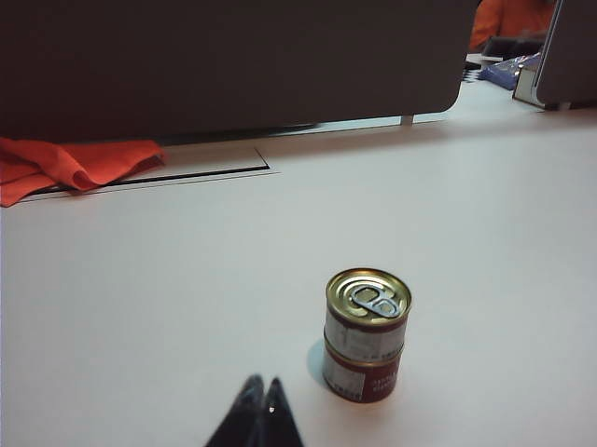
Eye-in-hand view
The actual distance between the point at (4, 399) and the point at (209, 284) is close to 16.7 centimeters.
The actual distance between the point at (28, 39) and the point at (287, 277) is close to 48.1 centimeters.
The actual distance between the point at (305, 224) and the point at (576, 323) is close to 27.4 centimeters.
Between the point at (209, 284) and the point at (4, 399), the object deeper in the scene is the point at (209, 284).
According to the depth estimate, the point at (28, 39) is 55.5 centimeters from the camera.
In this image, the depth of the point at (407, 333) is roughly 33.9 centimeters.
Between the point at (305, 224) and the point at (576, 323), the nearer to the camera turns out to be the point at (576, 323).
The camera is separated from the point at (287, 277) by 39.8 centimeters.
